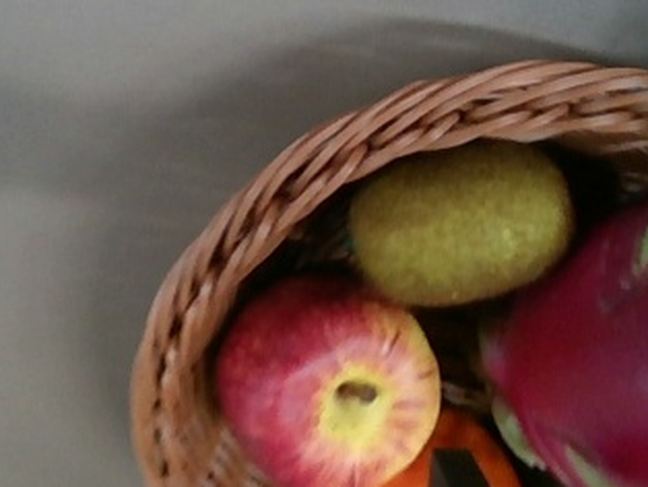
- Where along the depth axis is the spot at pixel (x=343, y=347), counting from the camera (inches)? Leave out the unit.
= 9.6
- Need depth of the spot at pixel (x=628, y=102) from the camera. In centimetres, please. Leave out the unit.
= 22.1
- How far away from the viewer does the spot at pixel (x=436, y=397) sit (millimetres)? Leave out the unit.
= 258
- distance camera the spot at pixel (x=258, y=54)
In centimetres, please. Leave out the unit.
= 27.1
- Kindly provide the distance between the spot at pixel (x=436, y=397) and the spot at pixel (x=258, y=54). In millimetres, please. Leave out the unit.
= 127
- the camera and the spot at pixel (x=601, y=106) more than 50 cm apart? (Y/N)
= N
